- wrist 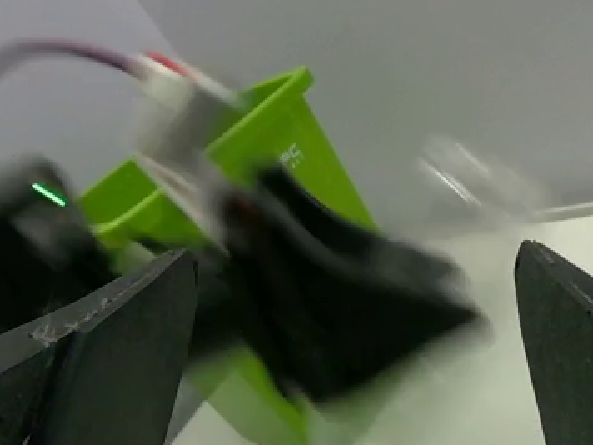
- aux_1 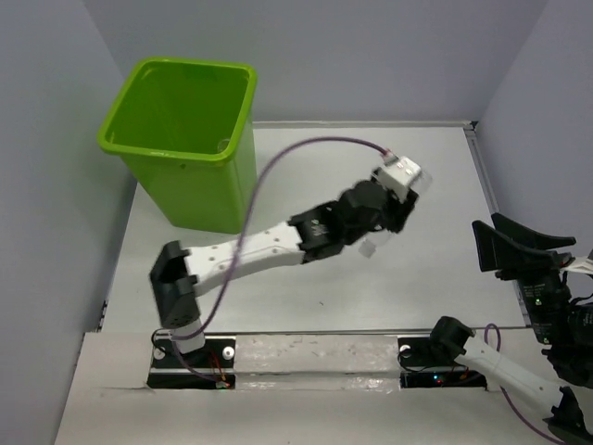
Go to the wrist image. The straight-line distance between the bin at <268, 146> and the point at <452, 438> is 357 mm.
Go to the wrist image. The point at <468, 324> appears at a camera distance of 284 mm.
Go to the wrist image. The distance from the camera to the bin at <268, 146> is 682 mm.
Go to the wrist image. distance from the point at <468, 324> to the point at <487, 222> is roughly 739 mm
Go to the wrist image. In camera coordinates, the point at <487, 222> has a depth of 989 mm.
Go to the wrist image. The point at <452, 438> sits 682 mm from the camera.
